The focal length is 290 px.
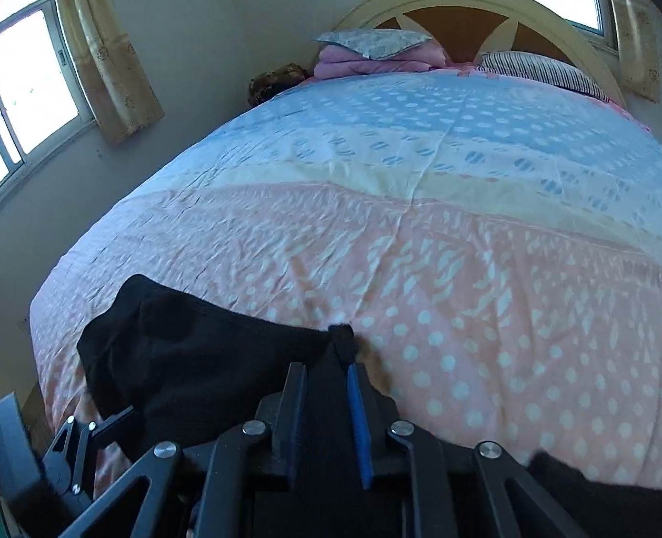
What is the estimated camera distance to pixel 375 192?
330 millimetres

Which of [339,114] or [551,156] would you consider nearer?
[551,156]

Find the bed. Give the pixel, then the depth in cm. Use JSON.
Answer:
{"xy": [464, 252], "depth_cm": 23.0}

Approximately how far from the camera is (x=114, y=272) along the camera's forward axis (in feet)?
1.15

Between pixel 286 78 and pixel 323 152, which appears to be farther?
pixel 286 78

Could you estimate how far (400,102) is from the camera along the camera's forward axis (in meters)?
0.62

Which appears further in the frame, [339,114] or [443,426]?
[339,114]

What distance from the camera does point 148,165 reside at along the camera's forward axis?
1.28 m

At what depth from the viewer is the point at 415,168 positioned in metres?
0.36

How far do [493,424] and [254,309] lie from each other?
0.665 ft

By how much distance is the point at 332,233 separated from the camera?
11.56 inches

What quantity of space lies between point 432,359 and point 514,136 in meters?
0.46

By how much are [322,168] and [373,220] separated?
0.15 metres

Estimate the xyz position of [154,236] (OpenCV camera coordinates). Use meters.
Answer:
(-0.271, -0.055, 0.393)

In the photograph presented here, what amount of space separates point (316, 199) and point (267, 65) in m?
1.85

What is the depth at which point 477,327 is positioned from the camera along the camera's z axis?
17.4 cm

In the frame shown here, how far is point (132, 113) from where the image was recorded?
1.01 m

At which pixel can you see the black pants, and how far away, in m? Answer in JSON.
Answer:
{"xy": [206, 362], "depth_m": 0.196}

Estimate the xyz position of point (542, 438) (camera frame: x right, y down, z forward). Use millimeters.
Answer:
(116, 88, 107)
